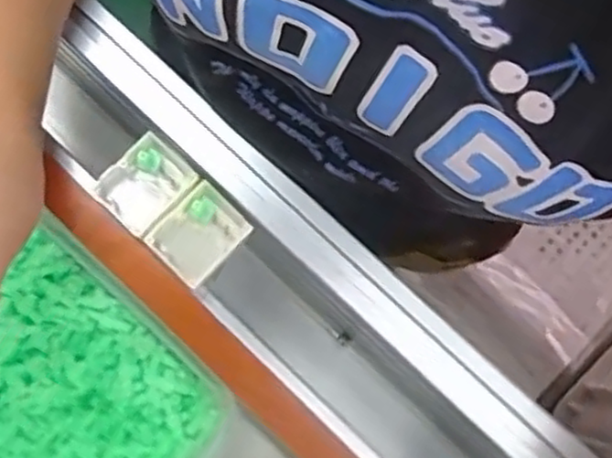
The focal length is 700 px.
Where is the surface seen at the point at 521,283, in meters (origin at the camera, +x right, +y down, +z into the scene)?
(0.257, 0.063, 0.872)

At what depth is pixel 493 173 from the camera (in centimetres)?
26.3

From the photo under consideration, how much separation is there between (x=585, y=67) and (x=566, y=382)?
0.540m

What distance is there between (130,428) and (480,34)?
31.2 centimetres

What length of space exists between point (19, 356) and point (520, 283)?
0.627 metres

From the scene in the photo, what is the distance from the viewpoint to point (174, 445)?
416 millimetres

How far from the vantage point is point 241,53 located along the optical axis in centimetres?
28.6

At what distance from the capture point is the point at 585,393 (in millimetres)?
661

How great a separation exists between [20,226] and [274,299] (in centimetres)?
26.7

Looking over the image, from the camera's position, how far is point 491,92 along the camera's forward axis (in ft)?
0.782

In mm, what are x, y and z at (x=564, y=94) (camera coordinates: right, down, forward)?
(81, -43, 225)

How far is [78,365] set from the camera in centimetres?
41.1

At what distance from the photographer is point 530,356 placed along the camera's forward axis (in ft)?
2.722

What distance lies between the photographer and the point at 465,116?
0.824 ft

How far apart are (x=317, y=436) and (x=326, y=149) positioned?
27.9cm

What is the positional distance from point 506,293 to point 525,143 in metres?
0.642

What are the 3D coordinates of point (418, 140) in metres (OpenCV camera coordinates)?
(0.043, -0.035, 0.271)

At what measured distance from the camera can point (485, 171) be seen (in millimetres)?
265
